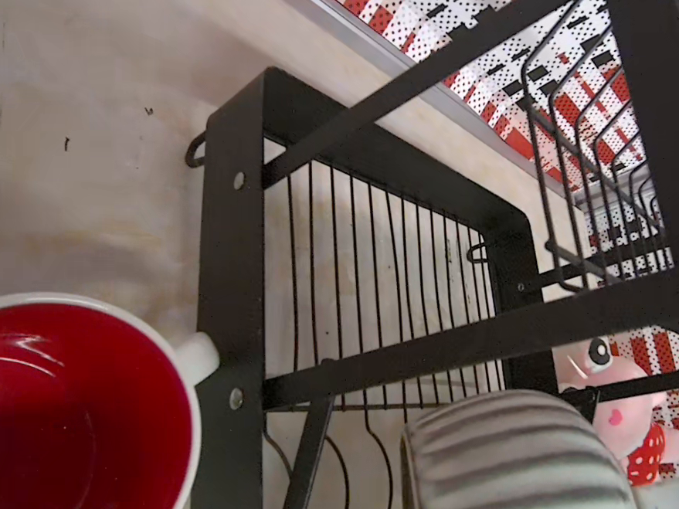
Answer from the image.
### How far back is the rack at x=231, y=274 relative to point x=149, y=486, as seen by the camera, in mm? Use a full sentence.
Relative to point x=149, y=486, the rack at x=231, y=274 is further back by 53 mm.

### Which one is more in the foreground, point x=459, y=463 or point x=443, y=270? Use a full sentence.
Of point x=459, y=463 and point x=443, y=270, the shallower in depth is point x=459, y=463.

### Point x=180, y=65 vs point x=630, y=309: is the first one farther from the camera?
Yes

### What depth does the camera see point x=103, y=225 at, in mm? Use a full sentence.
Point x=103, y=225 has a depth from the camera of 273 mm.

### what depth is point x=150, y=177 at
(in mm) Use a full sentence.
From the lens, point x=150, y=177 is about 296 mm away.

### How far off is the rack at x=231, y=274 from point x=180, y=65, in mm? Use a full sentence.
Going straight from point x=180, y=65 to the rack at x=231, y=274 covers 144 mm.

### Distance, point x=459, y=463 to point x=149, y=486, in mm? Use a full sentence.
The real-world distance between point x=459, y=463 and point x=149, y=486 is approximately 107 mm.

